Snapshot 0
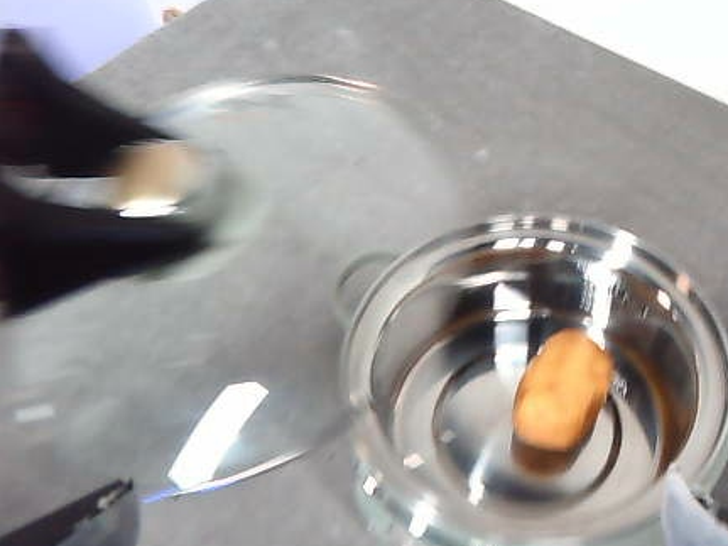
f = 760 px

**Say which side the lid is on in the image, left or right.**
left

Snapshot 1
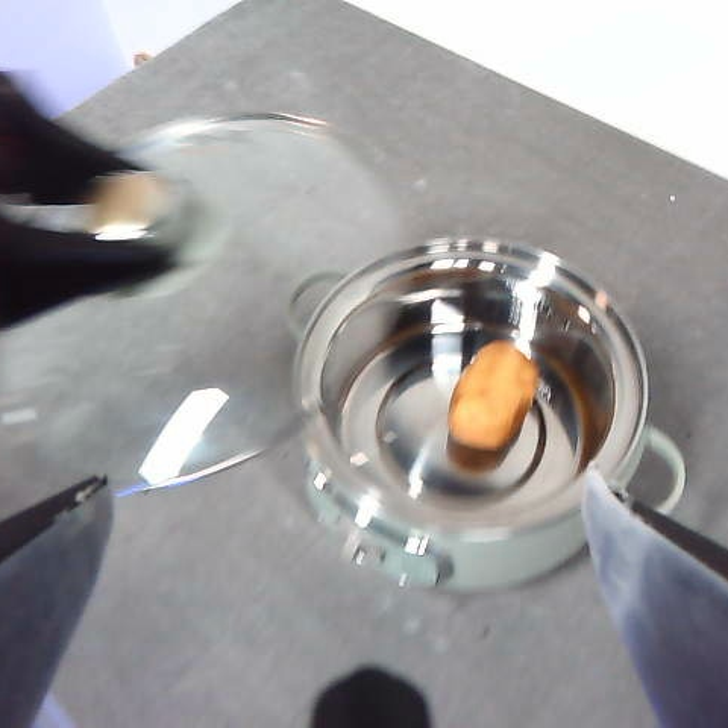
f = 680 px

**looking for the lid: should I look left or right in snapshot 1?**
left

